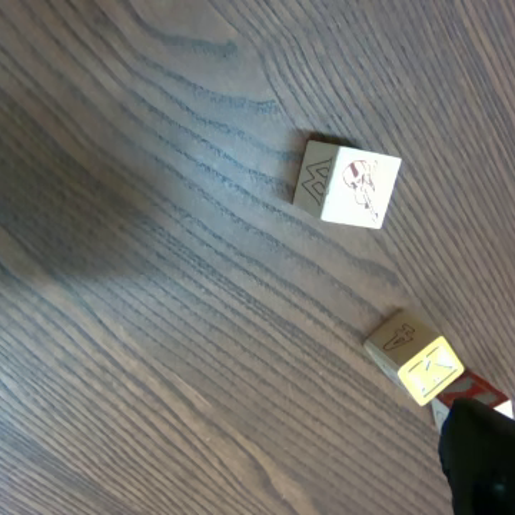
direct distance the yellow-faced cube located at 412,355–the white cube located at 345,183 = 10 cm
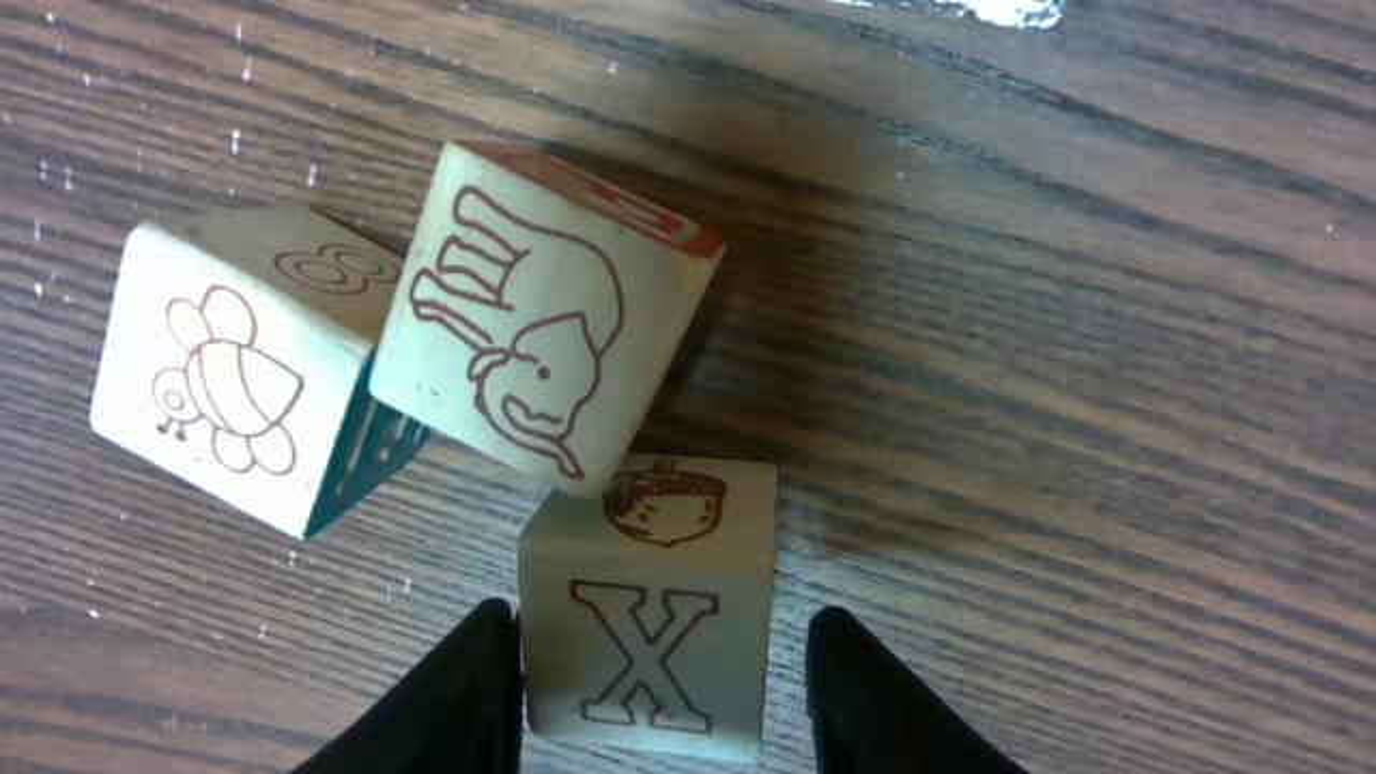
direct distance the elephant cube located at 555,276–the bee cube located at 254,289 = 4 cm
